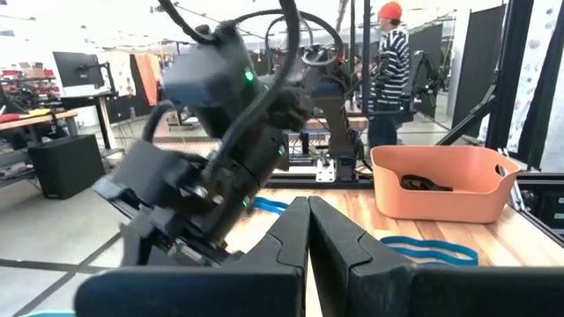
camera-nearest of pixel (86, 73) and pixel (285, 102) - Pixel (285, 102).
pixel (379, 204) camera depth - 64.1 centimetres.
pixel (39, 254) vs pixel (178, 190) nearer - Pixel (178, 190).
